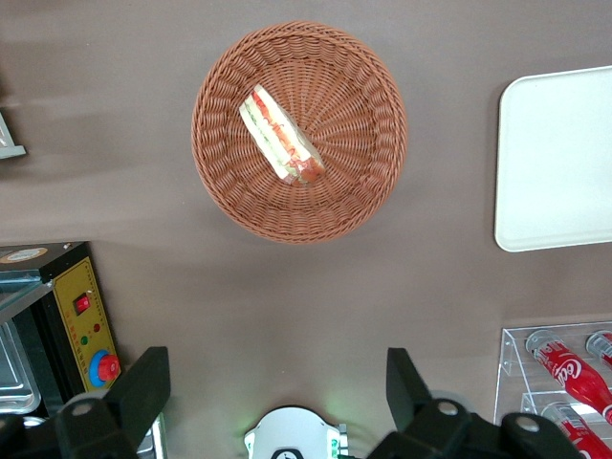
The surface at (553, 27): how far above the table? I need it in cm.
0.0 centimetres.
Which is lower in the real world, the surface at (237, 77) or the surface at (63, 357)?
The surface at (237, 77).
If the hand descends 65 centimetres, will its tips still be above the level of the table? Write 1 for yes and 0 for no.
0.
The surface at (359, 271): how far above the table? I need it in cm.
0.0 centimetres.
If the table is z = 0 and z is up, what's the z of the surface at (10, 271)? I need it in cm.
12.2 centimetres.
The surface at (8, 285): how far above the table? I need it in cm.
13.0 centimetres.
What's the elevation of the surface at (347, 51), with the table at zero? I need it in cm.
5.5 centimetres.
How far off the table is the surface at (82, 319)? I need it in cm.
6.9 centimetres.
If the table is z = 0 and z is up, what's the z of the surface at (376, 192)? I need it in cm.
4.9 centimetres.
